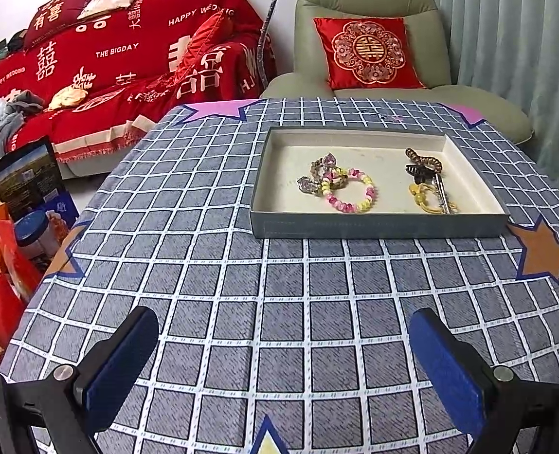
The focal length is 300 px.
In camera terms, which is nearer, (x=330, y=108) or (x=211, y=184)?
(x=211, y=184)

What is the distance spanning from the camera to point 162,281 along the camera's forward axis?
0.28m

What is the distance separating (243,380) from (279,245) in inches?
5.54

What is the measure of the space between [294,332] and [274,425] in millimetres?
78

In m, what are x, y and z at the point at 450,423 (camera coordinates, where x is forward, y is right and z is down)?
(0.156, 0.123, 0.143)

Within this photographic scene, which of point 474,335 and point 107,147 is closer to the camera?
point 474,335

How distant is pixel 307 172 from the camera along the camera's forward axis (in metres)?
0.40

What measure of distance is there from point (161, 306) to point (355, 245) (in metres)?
0.20

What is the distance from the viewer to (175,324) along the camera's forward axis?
0.24 m

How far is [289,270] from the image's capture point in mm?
278

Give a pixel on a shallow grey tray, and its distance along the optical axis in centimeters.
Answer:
[376, 227], 28.8 centimeters

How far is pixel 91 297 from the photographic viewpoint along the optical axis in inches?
10.19

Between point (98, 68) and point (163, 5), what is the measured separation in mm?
553

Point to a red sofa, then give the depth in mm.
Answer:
(123, 74), 1436 mm

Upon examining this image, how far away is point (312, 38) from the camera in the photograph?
3.825 feet

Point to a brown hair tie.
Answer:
[420, 162]

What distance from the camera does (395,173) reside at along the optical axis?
0.39 meters

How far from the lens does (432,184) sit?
1.186ft

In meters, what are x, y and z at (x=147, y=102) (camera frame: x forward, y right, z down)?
(1.065, -0.539, -0.505)

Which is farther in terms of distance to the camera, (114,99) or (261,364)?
(114,99)
